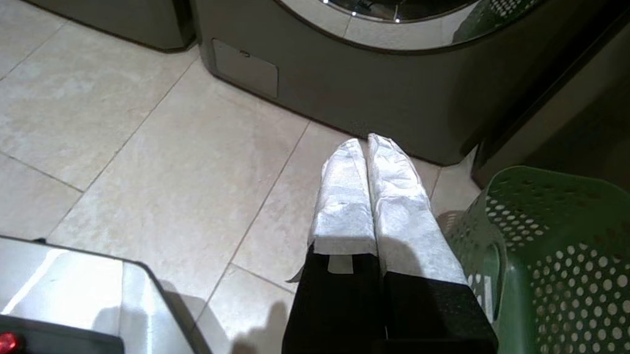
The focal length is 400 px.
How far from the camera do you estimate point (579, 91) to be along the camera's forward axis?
609mm

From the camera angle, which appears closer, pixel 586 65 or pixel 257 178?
pixel 586 65

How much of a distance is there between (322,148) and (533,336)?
2.016 feet

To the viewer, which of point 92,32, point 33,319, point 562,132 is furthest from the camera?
point 92,32

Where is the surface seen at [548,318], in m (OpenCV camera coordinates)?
(0.467, 0.283, 0.776)

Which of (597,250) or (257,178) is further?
(257,178)

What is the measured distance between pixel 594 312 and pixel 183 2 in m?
1.060

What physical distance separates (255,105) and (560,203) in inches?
27.96

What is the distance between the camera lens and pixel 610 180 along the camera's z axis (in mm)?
728

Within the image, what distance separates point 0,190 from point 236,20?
606 millimetres

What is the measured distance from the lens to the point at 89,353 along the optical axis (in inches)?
19.73

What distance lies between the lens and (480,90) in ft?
2.297

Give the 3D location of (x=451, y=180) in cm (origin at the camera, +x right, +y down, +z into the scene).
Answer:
(34.2, 0.9, 98.3)

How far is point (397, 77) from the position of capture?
2.433ft

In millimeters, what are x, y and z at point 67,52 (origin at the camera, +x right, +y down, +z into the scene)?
(-637, -321, 1026)

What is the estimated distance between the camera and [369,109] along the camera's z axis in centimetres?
86.3

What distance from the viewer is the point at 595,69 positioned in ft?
1.849

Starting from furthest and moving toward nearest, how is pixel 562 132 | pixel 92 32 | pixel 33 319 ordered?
1. pixel 92 32
2. pixel 562 132
3. pixel 33 319

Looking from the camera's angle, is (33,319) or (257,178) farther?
(257,178)

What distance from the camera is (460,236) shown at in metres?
0.681

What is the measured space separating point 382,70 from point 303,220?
365 mm

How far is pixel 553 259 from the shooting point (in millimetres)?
783

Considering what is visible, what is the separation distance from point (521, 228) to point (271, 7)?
2.151 feet
